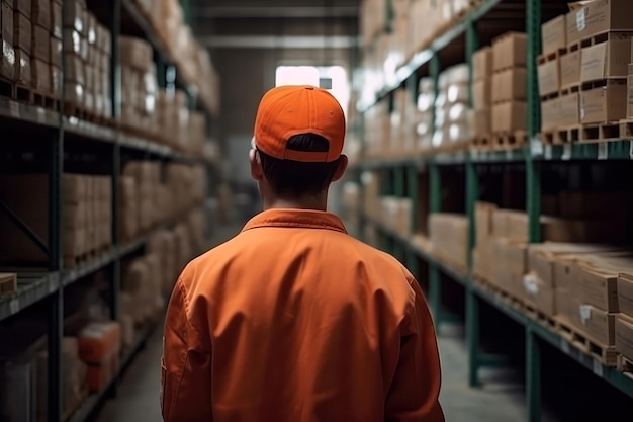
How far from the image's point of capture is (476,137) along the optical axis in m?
5.80

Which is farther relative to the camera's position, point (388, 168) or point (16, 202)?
point (388, 168)

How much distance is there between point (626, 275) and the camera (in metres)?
3.33

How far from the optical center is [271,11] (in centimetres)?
1972

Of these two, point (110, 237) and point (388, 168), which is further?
point (388, 168)

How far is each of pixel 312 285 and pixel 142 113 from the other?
17.7 ft

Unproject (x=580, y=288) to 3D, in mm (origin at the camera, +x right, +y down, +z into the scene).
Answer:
(1341, 395, 3770)

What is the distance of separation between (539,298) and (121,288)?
13.0 ft

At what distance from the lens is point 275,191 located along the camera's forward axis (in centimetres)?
213

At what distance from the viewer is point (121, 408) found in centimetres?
530

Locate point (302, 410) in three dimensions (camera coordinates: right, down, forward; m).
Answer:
(-0.04, 0.53, 1.96)

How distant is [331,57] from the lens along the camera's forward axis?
2088 cm

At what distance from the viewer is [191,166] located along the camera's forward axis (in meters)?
12.7

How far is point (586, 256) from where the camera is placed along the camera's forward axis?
164 inches

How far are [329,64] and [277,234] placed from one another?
1934cm

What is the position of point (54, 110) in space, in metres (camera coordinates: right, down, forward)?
(-1.42, -0.54, 4.02)

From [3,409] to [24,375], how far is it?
191mm

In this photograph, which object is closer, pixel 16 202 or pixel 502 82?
pixel 16 202

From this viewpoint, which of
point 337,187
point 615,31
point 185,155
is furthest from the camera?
point 337,187

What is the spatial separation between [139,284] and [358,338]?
16.6 feet

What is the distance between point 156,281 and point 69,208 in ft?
10.4

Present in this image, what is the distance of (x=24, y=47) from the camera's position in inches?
144

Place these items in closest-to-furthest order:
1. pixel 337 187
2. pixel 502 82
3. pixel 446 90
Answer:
pixel 502 82 < pixel 446 90 < pixel 337 187
